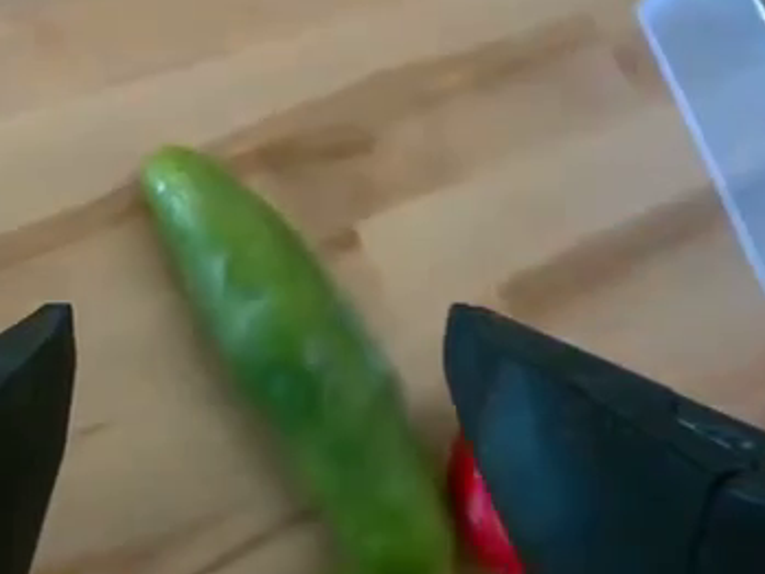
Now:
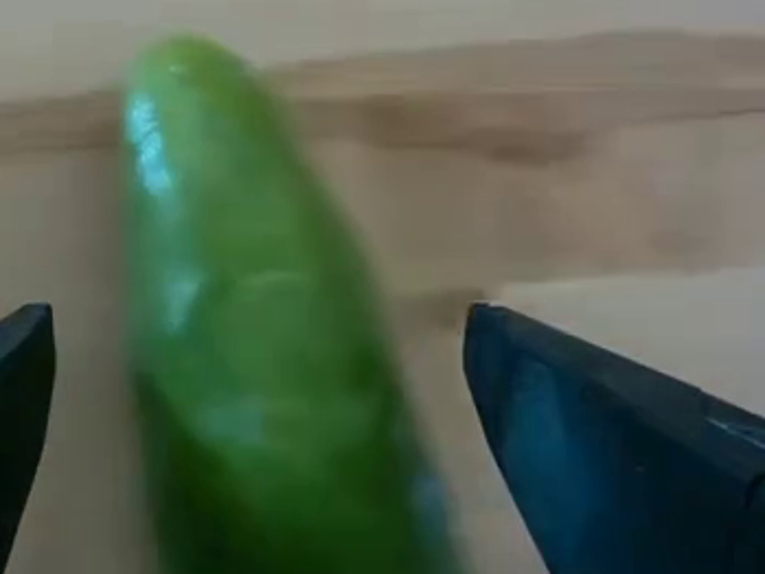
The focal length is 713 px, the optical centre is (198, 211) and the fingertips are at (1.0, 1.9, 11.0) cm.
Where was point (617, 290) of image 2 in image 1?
[411, 212]
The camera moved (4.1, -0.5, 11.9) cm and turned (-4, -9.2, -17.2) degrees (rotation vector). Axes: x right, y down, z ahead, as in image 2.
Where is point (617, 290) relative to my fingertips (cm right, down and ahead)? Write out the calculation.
In image 1: (411, 212)
Lens distortion: small
Without the rotation = (411, 212) rotated by (4, 9.2, 17.2) degrees = (538, 246)
Parallax in x = 538 − 617 = -79 px
Pixels from centre = 538 − 198 = 340 px
Depth = (focal length × move right − pixels from centre × move ahead) / parallax = (713 × 4.1 − 340 × 11.9) / (-79) = (2923.3 − 4046) / (-79) = -1122.7 / (-79) = 14.2 cm
Right of the camera = (x − centre x) × depth / focal length = (617 − 198) × 14.2 / 713 = 8.3 cm
Down from the camera = (y − centre y) × depth / focal length = (290 − 211) × 14.2 / 713 = 1.6 cm
Offset = (right, down, depth) − fingertips = (8.3, 1.6, 14.2) − (1.0, 1.9, 11.0) = (7.3, -0.3, 3.2) cm
Would closing now pinch that exact spot? no
